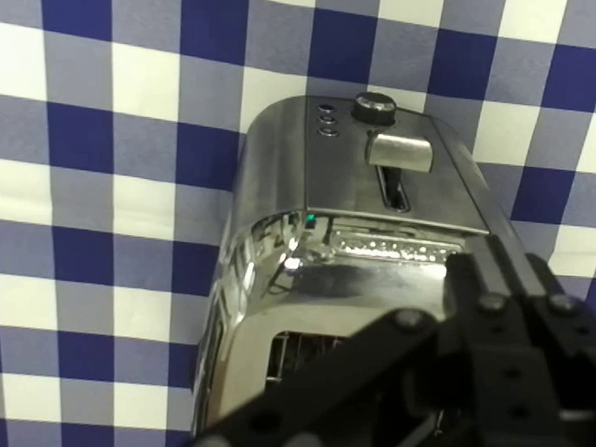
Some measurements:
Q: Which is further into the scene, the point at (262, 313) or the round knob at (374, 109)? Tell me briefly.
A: The round knob at (374, 109) is farther.
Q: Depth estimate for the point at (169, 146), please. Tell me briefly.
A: I'd say 16.0 in.
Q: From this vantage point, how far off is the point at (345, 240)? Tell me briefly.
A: I'd estimate 9.3 in.
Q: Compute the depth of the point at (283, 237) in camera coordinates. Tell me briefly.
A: I'd estimate 9.5 in.
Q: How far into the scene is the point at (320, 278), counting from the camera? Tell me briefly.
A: I'd estimate 9.1 in.
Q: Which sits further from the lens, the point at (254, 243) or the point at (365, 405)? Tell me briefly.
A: The point at (254, 243) is further away.
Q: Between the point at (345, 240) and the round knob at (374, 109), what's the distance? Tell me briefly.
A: Straight line: 4.9 in.
